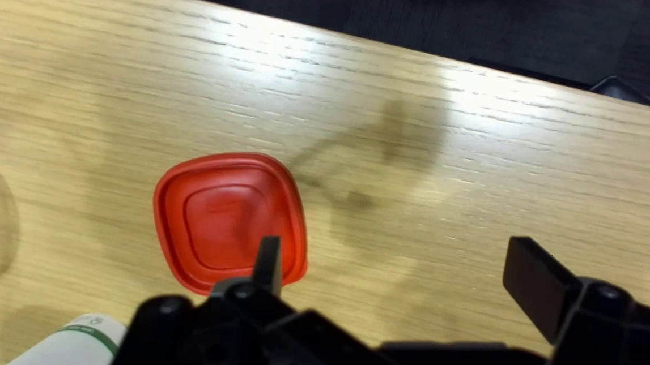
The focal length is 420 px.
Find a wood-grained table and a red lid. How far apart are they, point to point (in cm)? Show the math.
Wood-grained table: pixel (90, 114), depth ≈ 31.2 cm
Red lid: pixel (224, 220), depth ≈ 32.4 cm
Offset in the image plane ≈ 12.7 cm
Depth offset = 32.4 − 31.2 = 1.2 cm
Total distance = √(offset in the image plane² + depth offset²) = √(12.7² + 1.2²) = 12.8 cm
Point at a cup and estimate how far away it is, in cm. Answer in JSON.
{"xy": [56, 361], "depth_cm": 29.0}
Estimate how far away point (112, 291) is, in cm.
35.3
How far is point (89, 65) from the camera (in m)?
0.302
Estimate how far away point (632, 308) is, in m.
0.110
